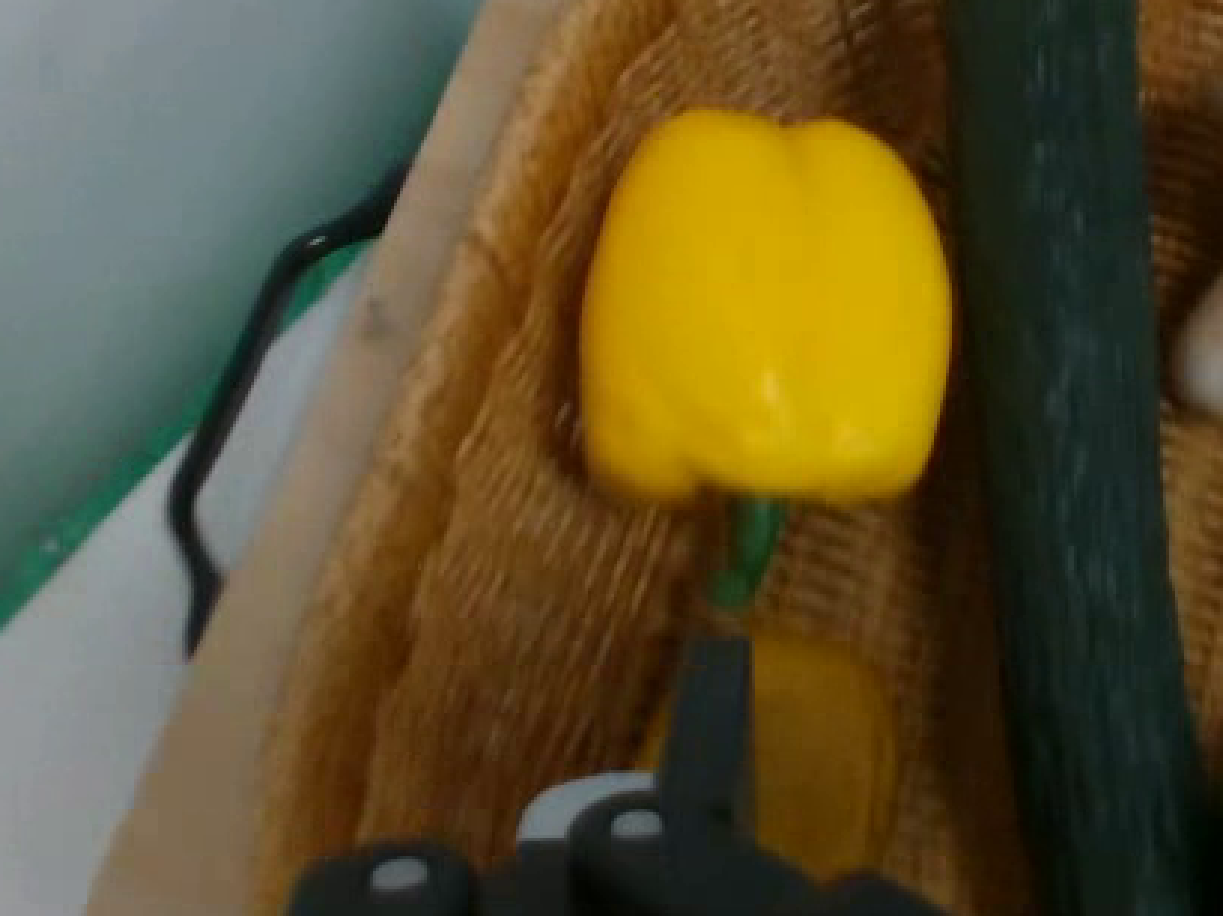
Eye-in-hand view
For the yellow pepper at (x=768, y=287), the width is 69 millimetres.
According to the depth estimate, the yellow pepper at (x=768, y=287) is 331 millimetres from the camera.
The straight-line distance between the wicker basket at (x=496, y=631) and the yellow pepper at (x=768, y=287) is 90 millimetres.
